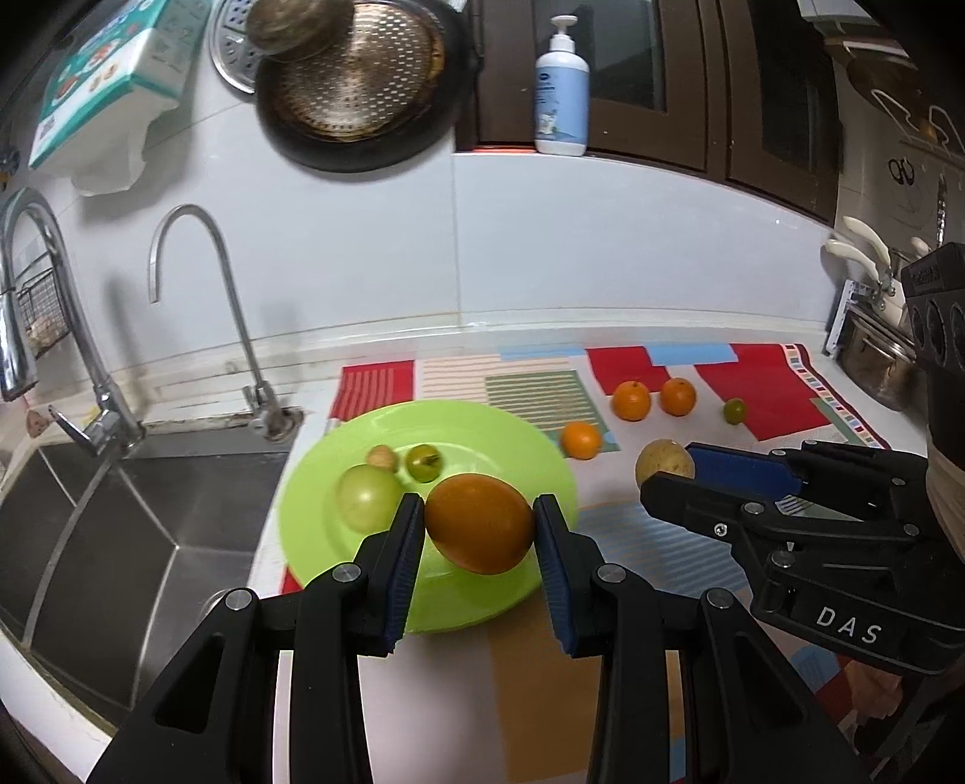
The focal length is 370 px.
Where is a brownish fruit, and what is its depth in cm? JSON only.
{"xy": [480, 523], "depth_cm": 10.8}
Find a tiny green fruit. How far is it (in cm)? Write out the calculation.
Location: (423, 461)
Endpoints: (423, 444), (423, 482)
Apparent size = 482 - 444 = 38 px
Real size ≈ 3.0 cm
Distance from the camera = focal length × real size / apparent size = 370 × 3.0 / 38 = 29.2 cm
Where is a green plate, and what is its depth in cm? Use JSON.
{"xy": [477, 439], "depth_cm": 32.1}
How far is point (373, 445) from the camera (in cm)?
31.6
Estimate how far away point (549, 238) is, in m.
0.382
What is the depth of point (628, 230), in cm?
38.1
